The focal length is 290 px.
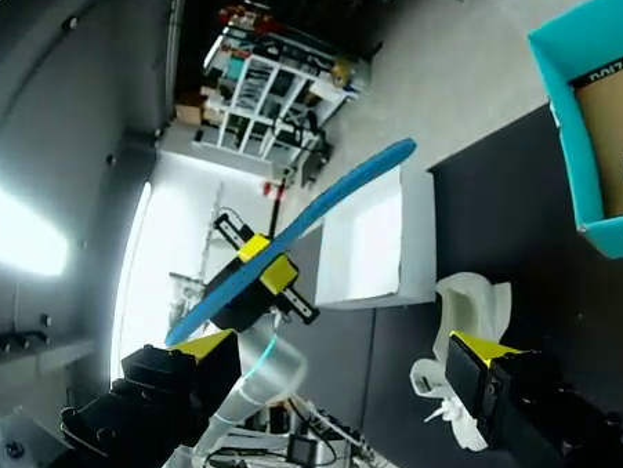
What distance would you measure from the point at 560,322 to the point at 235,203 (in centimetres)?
510.9

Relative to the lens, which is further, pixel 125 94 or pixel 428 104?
pixel 125 94

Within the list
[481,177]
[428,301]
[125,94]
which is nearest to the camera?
[481,177]

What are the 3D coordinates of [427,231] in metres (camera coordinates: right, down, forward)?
(0.237, -0.006, 0.569)

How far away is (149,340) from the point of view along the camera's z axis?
4079mm

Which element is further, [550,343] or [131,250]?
[131,250]

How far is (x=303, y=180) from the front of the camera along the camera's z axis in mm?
4216

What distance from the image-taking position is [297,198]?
4.56 m

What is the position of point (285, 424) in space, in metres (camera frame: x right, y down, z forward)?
(-0.282, 1.694, 2.213)

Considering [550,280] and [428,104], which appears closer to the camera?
[550,280]

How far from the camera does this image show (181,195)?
4.76 m

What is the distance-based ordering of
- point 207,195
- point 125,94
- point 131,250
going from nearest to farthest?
1. point 125,94
2. point 131,250
3. point 207,195

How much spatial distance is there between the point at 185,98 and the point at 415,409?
5114mm

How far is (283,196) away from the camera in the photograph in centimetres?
532.3

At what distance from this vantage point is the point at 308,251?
1.28 metres

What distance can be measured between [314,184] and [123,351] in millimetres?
4133

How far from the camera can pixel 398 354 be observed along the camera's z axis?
1.955 ft

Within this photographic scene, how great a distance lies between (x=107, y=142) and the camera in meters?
3.71

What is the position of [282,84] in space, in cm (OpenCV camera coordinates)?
(-48.6, -223.7, 400.6)

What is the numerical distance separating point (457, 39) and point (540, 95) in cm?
105.5

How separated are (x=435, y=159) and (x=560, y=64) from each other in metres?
1.58

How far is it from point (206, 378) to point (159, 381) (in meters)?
0.02

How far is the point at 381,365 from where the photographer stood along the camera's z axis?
639 mm
